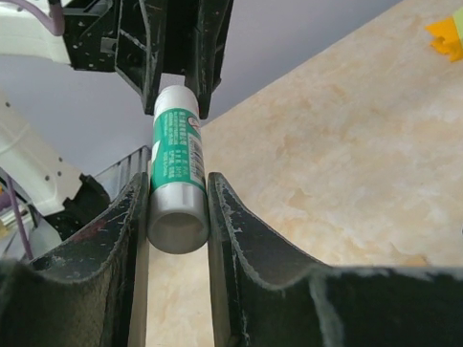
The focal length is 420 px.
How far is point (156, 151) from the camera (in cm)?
14.9
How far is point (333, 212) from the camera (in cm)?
48.2
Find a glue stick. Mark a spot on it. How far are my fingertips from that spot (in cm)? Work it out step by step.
Where the fingertips would meet: pixel (182, 181), depth ≈ 14.9 cm
Glue stick: pixel (177, 207), depth ≈ 10.6 cm
Ahead = object depth − fingertip depth = 10.6 − 14.9 = -4.3 cm
Right of the fingertips ≈ 0.0 cm
Down from the fingertips ≈ 0.1 cm
Total distance = √(ahead² + right² + down²) = √((-4.3)² + 0.0² + 0.1²) = 4.3 cm
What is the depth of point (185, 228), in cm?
9.2
